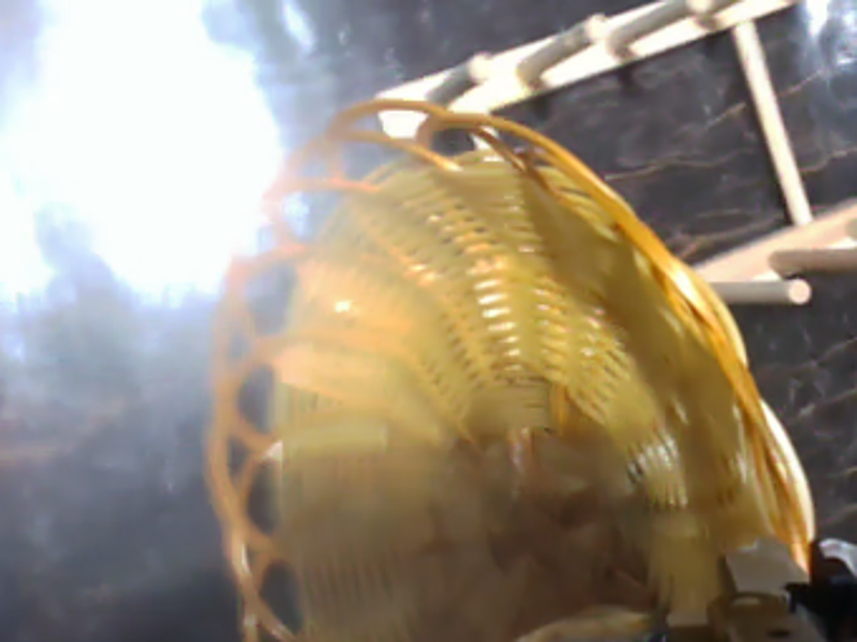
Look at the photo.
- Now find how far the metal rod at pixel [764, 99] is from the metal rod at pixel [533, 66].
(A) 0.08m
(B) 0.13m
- B
